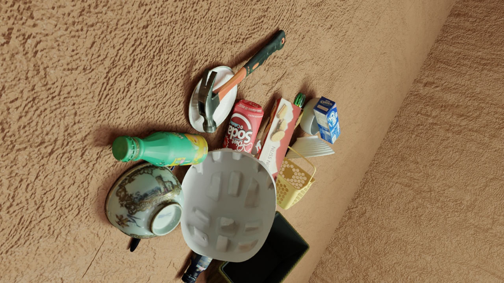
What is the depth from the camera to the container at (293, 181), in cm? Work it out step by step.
Edges: (303, 156), (283, 209)
Physical size across the line of sight ≈ 17.4 cm
Apparent size = √((303 - 283)² + (209 - 156)²) = 57 px
Focal length ≈ 360 px
Depth = focal length · physical size / apparent size = 360 · 17.4 / 57 = 109.9 cm
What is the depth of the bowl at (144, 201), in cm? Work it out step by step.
Edges: (105, 200), (183, 200)
Physical size across the line of sight ≈ 15.5 cm
Apparent size = 183 - 105 = 78 px
Depth = focal length · physical size / apparent size = 360 · 15.5 / 78 = 71.5 cm
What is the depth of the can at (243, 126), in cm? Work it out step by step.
Edges: (251, 101), (236, 150)
Physical size across the line of sight ≈ 12.9 cm
Apparent size = √((251 - 236)² + (150 - 101)²) = 51 px
Depth = focal length · physical size / apparent size = 360 · 12.9 / 51 = 91.1 cm
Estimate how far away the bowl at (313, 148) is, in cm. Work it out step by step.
Edges: (285, 156), (333, 150)
Physical size across the line of sight ≈ 17.2 cm
Apparent size = √((333 - 285)² + (156 - 150)²) = 48 px
Depth = focal length · physical size / apparent size = 360 · 17.2 / 48 = 129.0 cm
